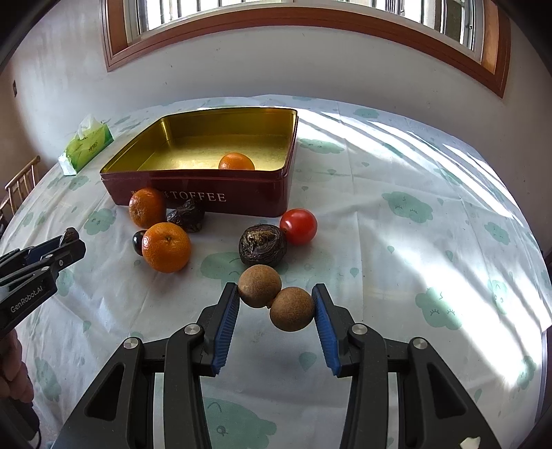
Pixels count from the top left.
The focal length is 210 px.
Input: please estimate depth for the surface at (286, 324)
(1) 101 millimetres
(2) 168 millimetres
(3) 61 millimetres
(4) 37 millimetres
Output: 1
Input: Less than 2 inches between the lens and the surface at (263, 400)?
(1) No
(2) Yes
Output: 1
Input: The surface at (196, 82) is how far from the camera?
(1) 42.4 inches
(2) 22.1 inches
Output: 2
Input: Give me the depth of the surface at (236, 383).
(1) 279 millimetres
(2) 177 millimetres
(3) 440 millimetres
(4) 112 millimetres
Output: 4
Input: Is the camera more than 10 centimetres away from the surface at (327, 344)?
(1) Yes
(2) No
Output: 2
